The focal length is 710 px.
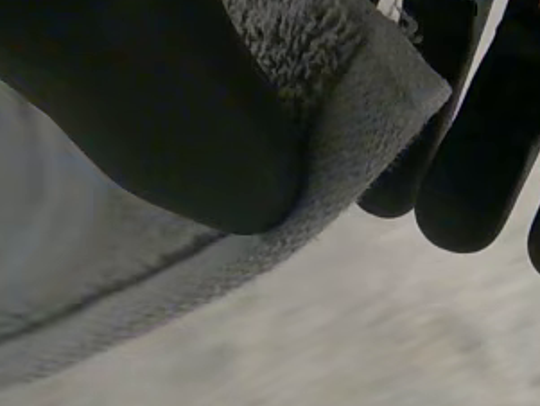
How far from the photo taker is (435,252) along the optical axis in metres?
0.572

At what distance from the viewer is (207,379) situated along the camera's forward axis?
0.544m

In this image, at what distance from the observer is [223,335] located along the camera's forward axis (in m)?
0.554

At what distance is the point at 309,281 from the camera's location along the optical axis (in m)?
0.567

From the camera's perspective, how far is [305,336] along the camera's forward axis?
1.813 feet
